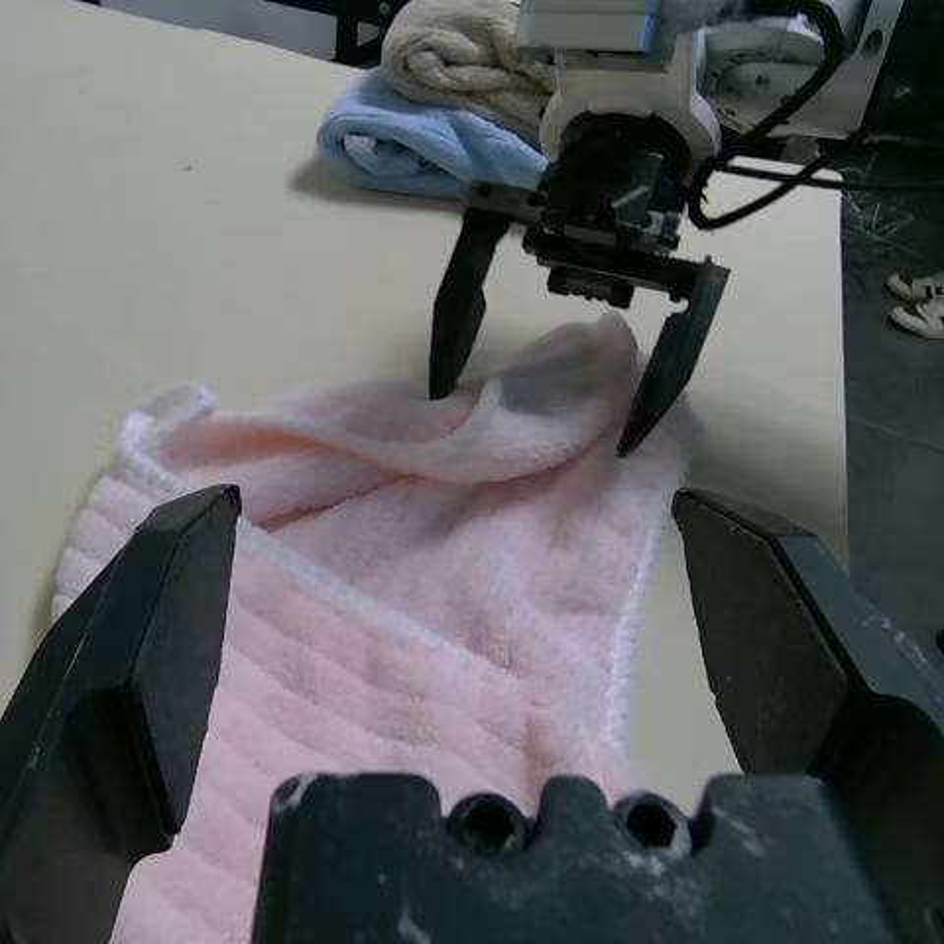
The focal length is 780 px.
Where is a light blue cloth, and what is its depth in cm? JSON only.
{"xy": [398, 146], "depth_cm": 49.4}
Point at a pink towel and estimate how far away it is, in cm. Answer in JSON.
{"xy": [441, 561], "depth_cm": 26.6}
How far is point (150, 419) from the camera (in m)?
0.303
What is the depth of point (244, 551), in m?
0.256
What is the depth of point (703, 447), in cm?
33.7
